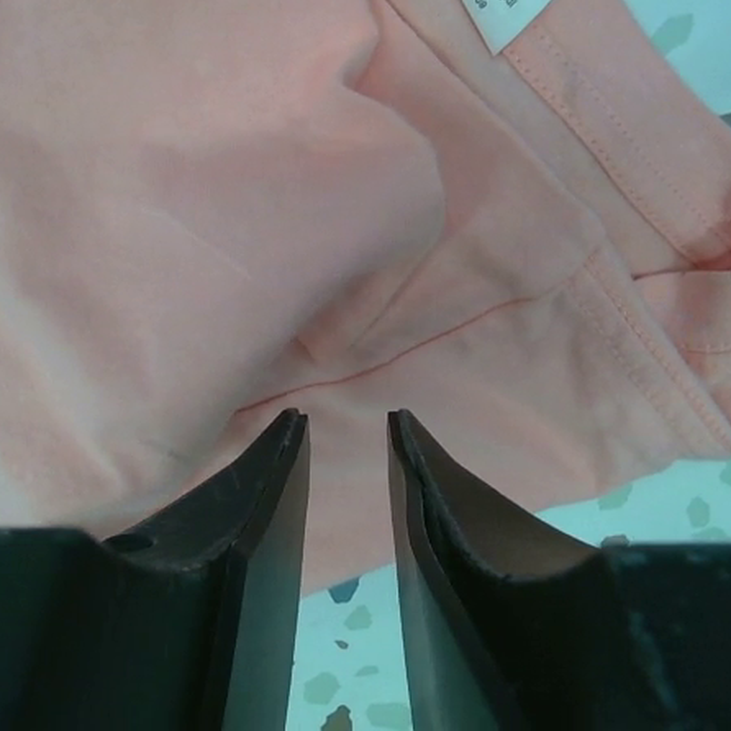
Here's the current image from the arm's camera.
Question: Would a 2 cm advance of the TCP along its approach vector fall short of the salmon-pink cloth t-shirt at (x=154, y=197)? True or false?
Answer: True

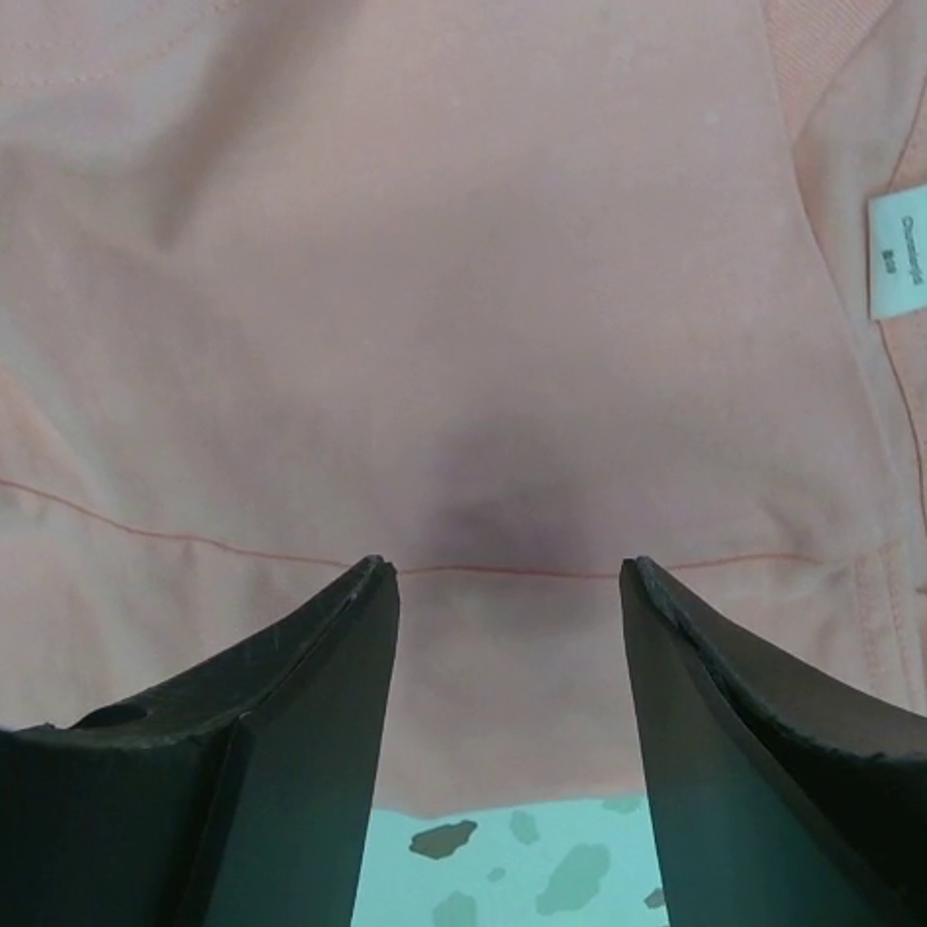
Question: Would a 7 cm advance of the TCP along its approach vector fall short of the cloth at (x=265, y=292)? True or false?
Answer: False

